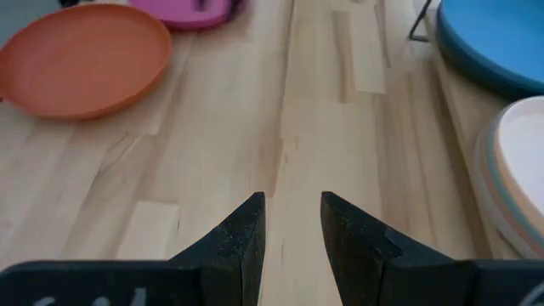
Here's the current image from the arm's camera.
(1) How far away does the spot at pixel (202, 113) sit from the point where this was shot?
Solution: 32.6 cm
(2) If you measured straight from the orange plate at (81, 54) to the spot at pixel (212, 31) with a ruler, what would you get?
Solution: 17.5 cm
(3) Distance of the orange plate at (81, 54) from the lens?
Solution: 35.6 cm
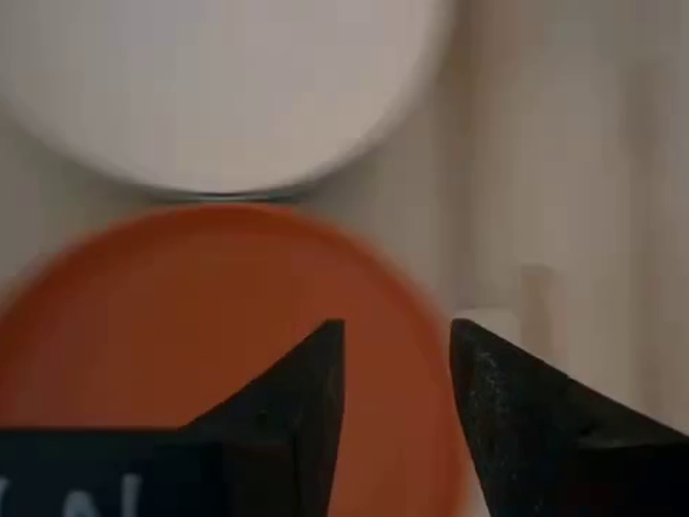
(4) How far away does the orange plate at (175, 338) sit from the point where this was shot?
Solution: 21.3 cm
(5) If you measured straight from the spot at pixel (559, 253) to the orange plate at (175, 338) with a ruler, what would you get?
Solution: 22.9 cm
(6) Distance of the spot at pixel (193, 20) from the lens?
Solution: 20.5 cm
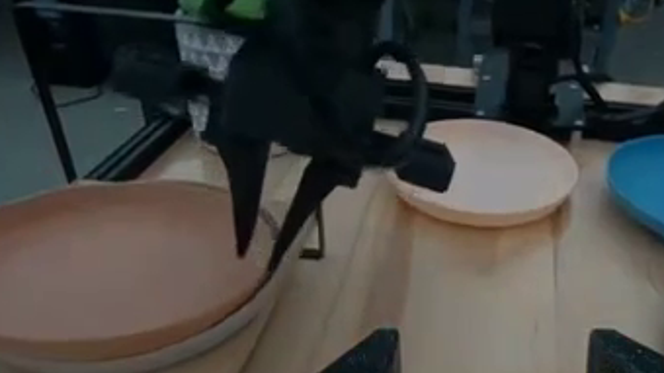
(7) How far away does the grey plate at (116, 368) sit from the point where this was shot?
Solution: 33.4 cm
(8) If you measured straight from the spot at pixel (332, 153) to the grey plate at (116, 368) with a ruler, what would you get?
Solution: 15.4 cm
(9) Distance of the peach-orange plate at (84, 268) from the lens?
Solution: 43.9 cm
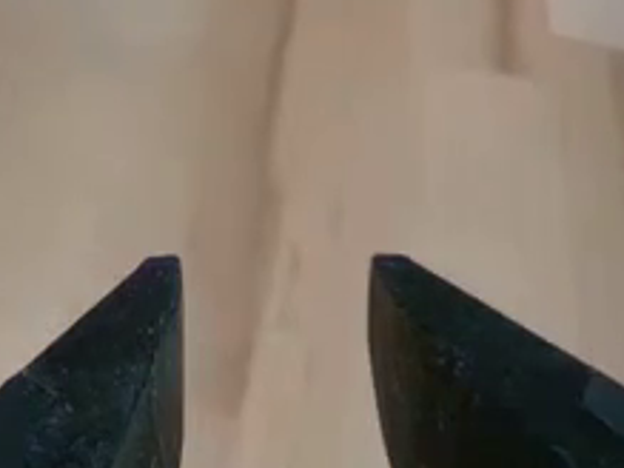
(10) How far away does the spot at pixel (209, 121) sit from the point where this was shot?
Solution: 27.5 cm
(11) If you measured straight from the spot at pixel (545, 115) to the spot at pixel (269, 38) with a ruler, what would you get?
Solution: 9.4 cm
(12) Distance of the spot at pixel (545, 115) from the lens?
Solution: 31.1 cm
